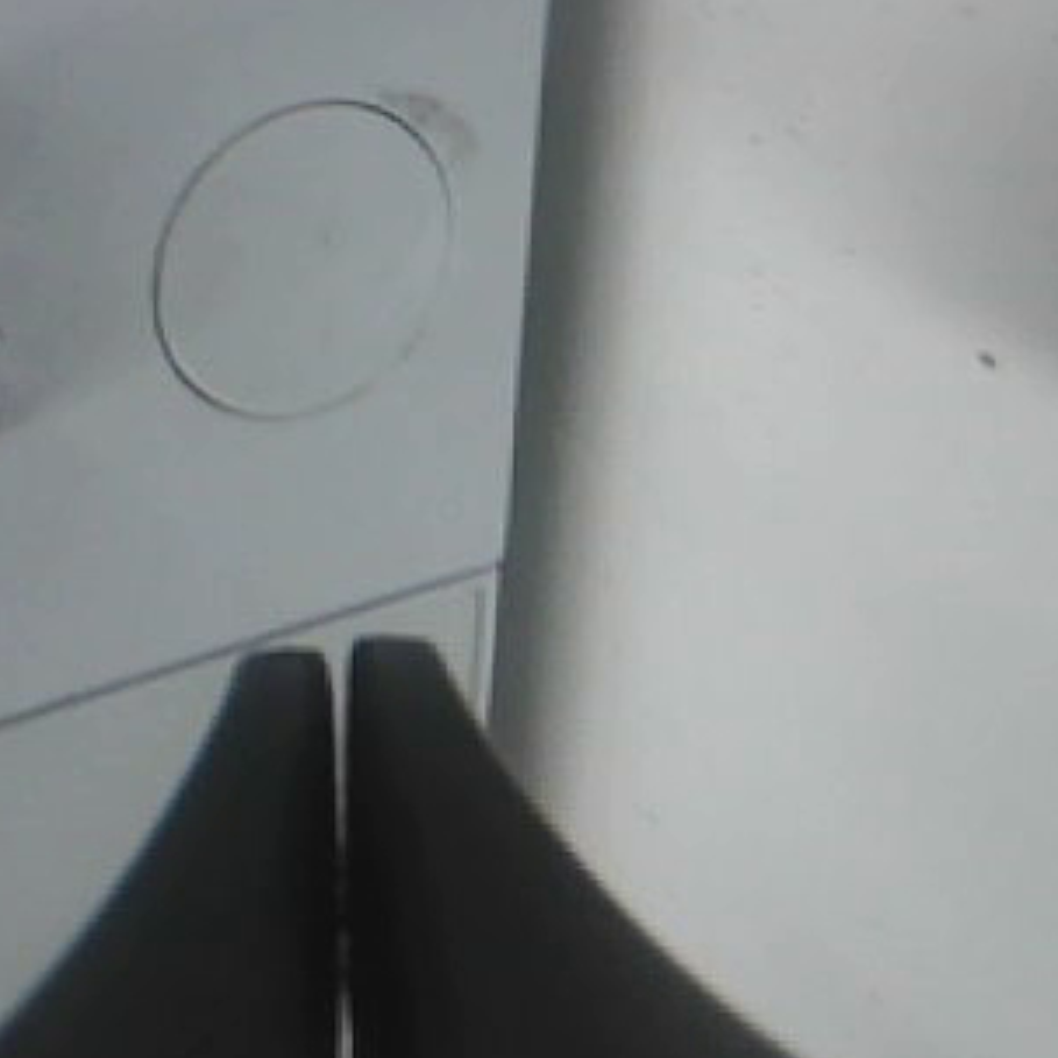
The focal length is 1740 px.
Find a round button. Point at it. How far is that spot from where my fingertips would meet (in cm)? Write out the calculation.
Where the fingertips would meet: at (301, 774), depth ≈ 12.0 cm
Round button: at (298, 256), depth ≈ 17.6 cm
Ahead = object depth − fingertip depth = 17.6 − 12.0 = 5.6 cm
Right of the fingertips ≈ 0.0 cm
Down from the fingertips ≈ -3.8 cm
Distance = √(ahead² + right² + down²) = √(5.6² + 0.0² + (-3.8)²) = 6.8 cm
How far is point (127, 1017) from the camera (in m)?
0.073
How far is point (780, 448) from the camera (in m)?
0.189
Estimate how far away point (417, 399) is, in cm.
19.2
